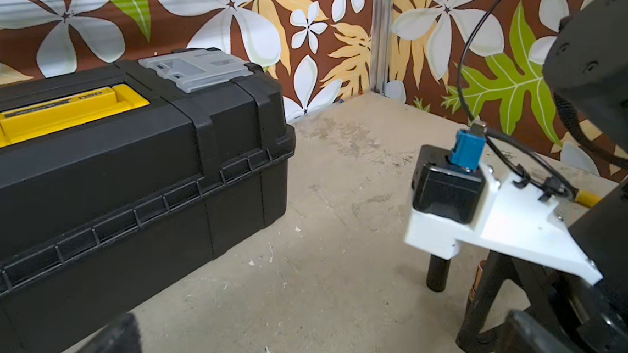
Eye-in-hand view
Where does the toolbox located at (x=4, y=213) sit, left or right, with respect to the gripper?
left
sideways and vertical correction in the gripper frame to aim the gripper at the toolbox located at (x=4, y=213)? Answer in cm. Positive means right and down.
(-22.5, 8.2)
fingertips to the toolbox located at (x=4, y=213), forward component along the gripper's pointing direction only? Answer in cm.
14.3
